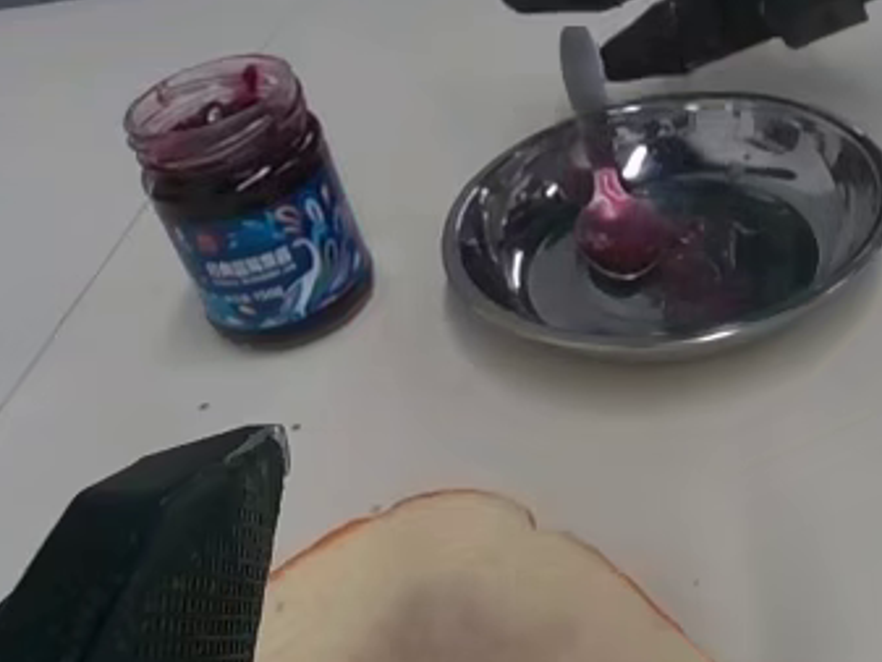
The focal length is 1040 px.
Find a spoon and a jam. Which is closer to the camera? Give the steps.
Spoon: at (618, 228), depth ≈ 33.8 cm
Jam: at (229, 139), depth ≈ 29.6 cm
Depths: 29.6 < 33.8
Closer to the camera: jam
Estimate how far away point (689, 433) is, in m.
0.279
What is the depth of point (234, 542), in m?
0.089
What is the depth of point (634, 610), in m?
0.225
